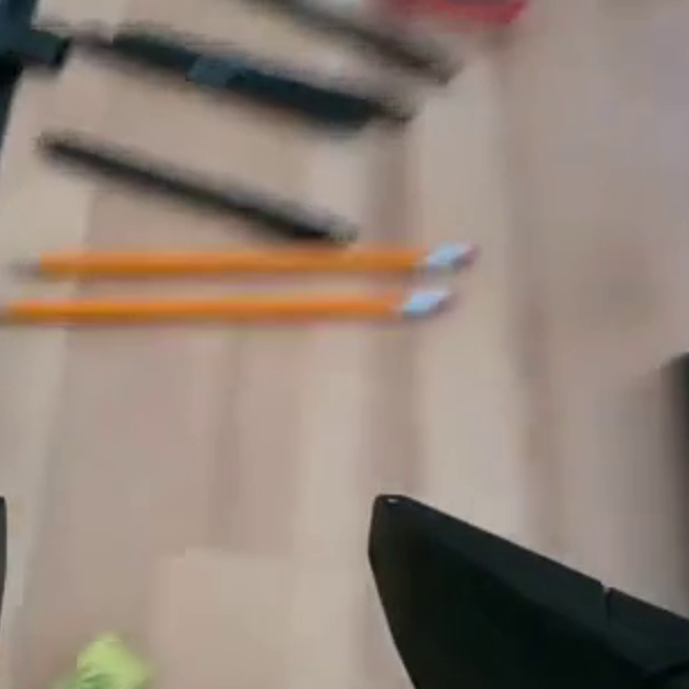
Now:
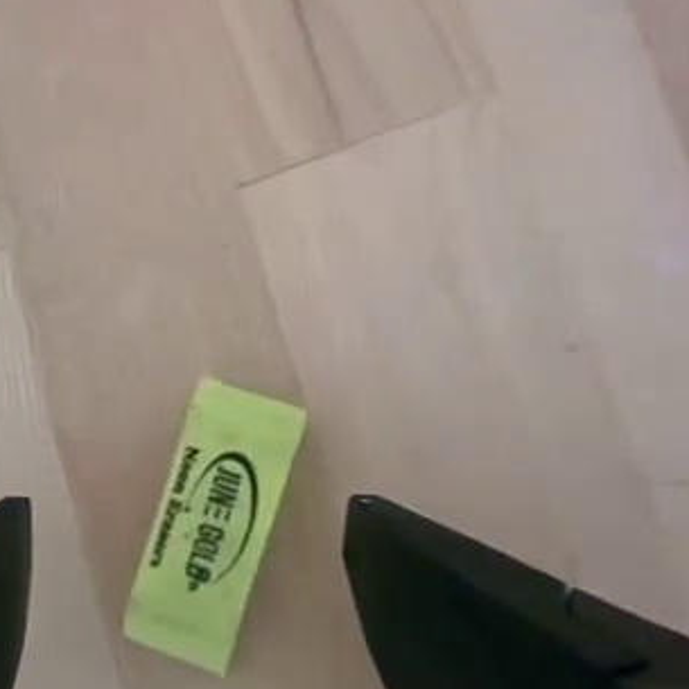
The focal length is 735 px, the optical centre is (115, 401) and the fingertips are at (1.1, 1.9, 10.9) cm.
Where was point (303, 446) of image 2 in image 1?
[140, 688]
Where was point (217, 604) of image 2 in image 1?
out of view
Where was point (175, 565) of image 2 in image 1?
out of view
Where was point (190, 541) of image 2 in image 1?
out of view
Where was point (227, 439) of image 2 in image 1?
[98, 669]
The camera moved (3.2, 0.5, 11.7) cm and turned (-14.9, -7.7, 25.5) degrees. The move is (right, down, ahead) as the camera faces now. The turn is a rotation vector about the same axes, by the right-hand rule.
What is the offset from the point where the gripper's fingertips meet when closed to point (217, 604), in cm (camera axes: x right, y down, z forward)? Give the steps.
Same point in image 1: out of view, so can't triangulate
Estimated depth ≈ 12.5 cm
Right of the camera = (x - centre x) · depth / focal length = (217 - 115) · 12.5 / 735 = 1.7 cm
Down from the camera = (y - centre y) · depth / focal length = (604 - 401) · 12.5 / 735 = 3.5 cm
Offset = (right, down, depth) - fingertips = (1.7, 3.5, 12.5) - (1.1, 1.9, 10.9) = (0.6, 1.6, 1.6) cm
Between the fingers? no
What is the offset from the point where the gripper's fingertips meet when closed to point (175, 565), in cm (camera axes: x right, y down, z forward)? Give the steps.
Same point in image 1: out of view, so can't triangulate
Estimated depth ≈ 12.7 cm
Right of the camera = (x - centre x) · depth / focal length = (175 - 115) · 12.7 / 735 = 1.0 cm
Down from the camera = (y - centre y) · depth / focal length = (565 - 401) · 12.7 / 735 = 2.8 cm
Offset = (right, down, depth) - fingertips = (1.0, 2.8, 12.7) - (1.1, 1.9, 10.9) = (-0.1, 0.9, 1.8) cm
Between the fingers? maybe
